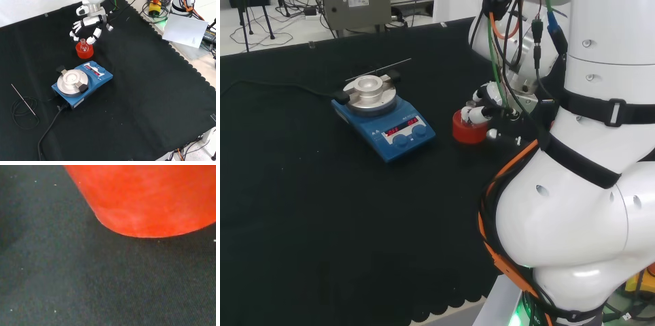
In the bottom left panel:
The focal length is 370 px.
From the stand at [173, 185] to the spot at [164, 307] it is 5 cm.
Along the camera's viewing axis, the stand at [173, 185] is 14 cm out.
The depth at the spot at [167, 307] is 14 cm.
Between the spot at [59, 187] and the spot at [49, 257], the one closer to the camera is the spot at [49, 257].
In this image, the depth of the spot at [0, 217] is roughly 23 cm.
The distance between the lens and the spot at [133, 262] is 16 cm.
